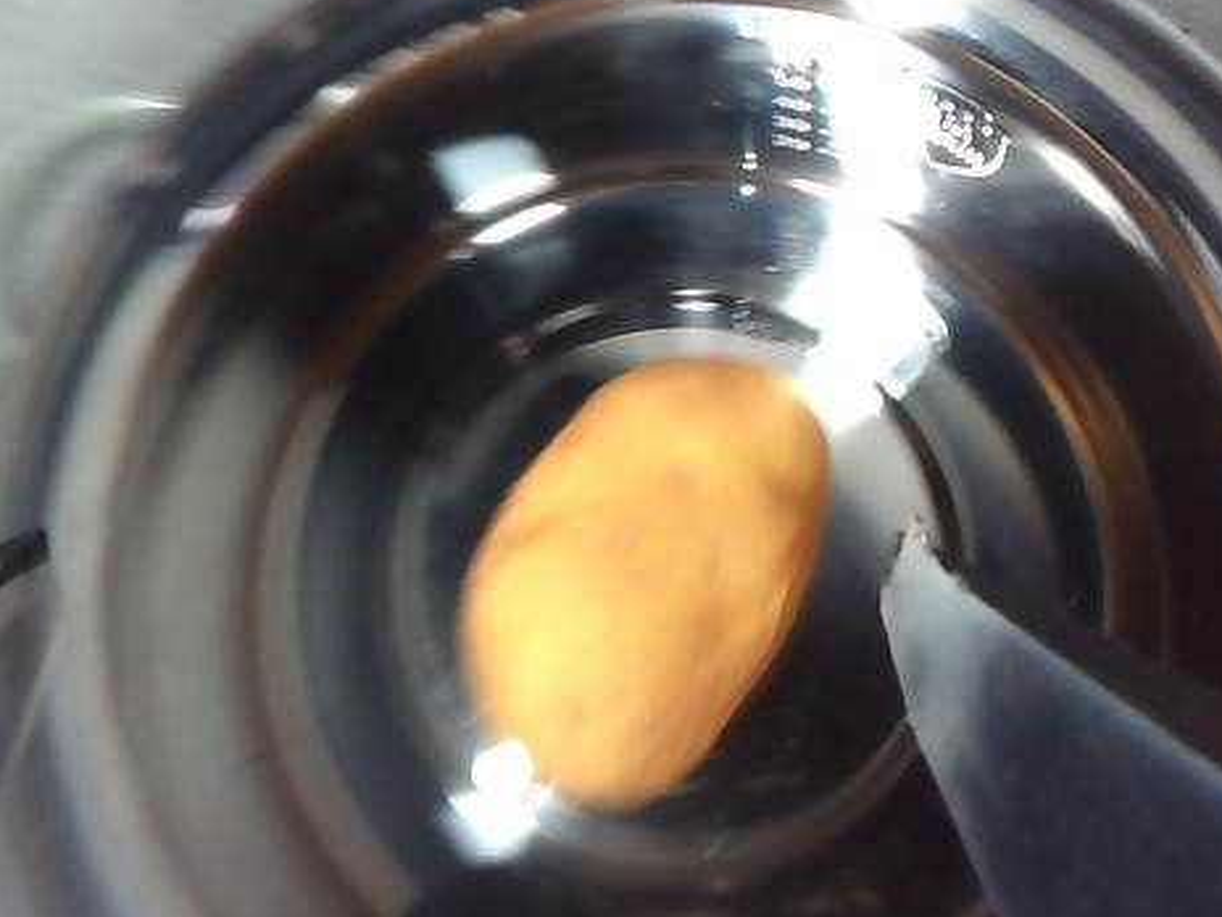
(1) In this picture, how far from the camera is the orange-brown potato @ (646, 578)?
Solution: roughly 21.5 cm
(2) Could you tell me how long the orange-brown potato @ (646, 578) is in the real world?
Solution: roughly 8.8 cm
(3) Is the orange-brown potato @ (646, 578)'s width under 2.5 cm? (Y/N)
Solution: N
